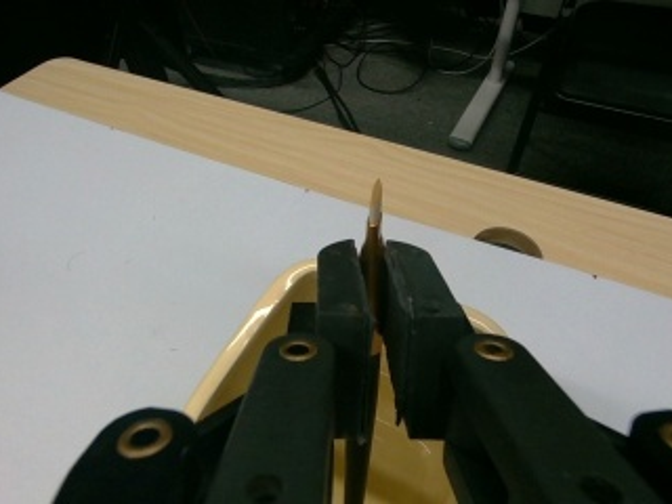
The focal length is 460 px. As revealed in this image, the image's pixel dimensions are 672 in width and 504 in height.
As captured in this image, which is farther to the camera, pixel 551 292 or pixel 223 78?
pixel 223 78

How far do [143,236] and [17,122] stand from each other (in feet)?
0.697

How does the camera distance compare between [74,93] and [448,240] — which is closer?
[448,240]

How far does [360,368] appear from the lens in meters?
0.077

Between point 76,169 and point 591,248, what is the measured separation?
40.4 cm

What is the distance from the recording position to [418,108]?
151.3cm

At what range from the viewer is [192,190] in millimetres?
350

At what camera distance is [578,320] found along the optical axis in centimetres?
26.5

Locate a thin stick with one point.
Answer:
[374, 217]

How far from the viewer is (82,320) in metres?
0.279

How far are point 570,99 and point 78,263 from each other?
850 mm

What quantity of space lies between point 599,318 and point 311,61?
1595 millimetres

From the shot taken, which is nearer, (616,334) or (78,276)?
(616,334)

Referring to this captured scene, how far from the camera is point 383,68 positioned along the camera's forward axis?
5.503ft

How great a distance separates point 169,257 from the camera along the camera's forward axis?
0.308m

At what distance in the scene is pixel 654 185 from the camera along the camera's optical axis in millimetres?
1260

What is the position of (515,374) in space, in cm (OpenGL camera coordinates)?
(2.5, -1.7, -6.5)

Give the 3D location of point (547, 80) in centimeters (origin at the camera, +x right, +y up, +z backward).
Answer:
(40.0, 32.5, -86.5)
